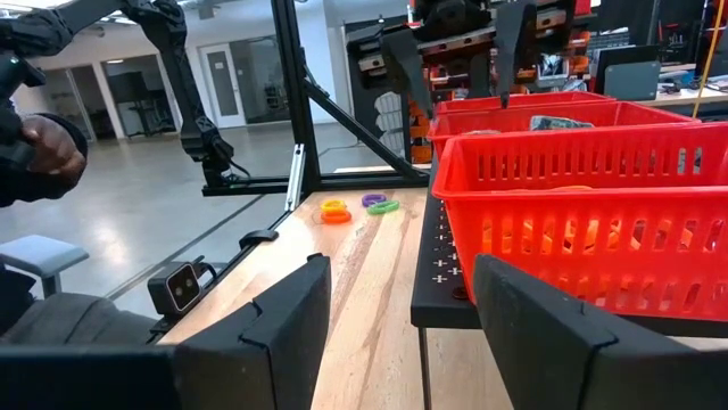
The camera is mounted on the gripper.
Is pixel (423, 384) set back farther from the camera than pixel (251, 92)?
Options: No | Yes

No

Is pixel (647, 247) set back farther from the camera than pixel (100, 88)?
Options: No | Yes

No

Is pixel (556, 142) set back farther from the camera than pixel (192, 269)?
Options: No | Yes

No

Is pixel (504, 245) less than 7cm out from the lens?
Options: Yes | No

No

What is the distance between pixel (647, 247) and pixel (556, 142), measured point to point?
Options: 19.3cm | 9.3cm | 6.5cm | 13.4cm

9.3cm

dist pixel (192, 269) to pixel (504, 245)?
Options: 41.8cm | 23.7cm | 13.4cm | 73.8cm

41.8cm

